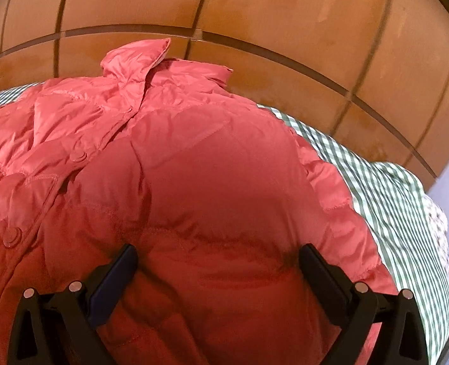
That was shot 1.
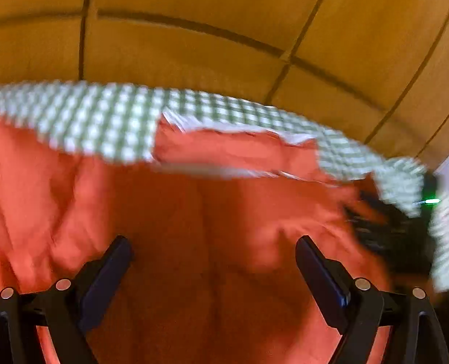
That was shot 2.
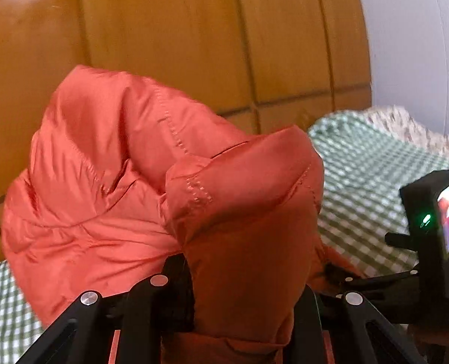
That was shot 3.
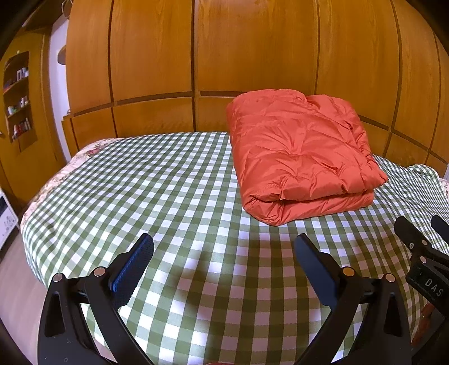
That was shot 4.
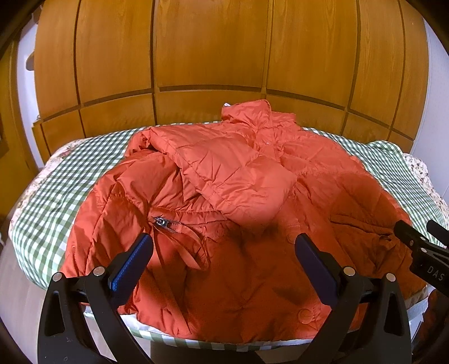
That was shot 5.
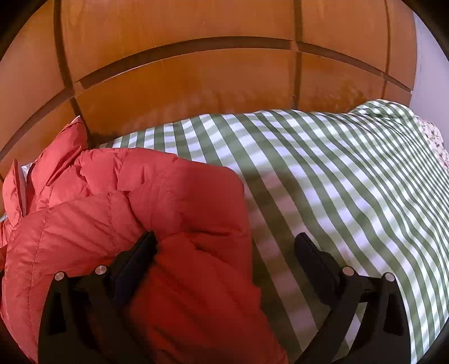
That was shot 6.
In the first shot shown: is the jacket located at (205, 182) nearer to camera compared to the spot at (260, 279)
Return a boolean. false
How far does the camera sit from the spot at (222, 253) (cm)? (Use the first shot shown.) About 10 centimeters from the camera.
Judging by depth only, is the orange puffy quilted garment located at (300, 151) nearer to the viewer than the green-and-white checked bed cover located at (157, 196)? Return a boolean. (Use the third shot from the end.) true
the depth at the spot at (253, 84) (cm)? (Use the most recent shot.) I'd say 25 centimeters.
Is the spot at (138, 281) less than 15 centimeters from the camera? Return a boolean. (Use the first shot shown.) true
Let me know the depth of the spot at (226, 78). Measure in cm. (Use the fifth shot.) The depth is 49 centimeters.
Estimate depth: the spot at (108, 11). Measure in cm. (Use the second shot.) 23 centimeters, roughly.
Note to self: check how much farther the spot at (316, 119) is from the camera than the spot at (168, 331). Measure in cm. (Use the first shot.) The spot at (316, 119) is farther by 39 centimeters.
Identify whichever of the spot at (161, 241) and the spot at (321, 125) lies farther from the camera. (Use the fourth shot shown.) Probably the spot at (321, 125).
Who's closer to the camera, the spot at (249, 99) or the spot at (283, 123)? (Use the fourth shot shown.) Closer: the spot at (283, 123)
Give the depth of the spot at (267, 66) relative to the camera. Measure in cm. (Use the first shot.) 37 centimeters, roughly.
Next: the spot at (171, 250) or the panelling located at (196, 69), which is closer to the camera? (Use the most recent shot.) Pretty sure it's the spot at (171, 250).
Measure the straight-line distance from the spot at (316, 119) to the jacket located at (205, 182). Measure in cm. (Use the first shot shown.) Somewhere around 45 centimeters.
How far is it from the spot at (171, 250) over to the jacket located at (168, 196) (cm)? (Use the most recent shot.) approx 4 centimeters
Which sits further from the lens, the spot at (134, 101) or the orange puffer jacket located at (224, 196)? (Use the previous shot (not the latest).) The spot at (134, 101) is more distant.
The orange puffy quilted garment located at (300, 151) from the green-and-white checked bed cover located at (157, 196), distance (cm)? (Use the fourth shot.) Just about 24 centimeters.
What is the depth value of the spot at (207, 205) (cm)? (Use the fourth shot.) It's 26 centimeters away.
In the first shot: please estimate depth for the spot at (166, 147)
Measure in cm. Roughly 15 centimeters from the viewpoint.
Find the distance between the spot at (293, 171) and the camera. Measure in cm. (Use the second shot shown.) It's about 28 centimeters away.
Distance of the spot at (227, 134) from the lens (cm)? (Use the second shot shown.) 26 centimeters from the camera.
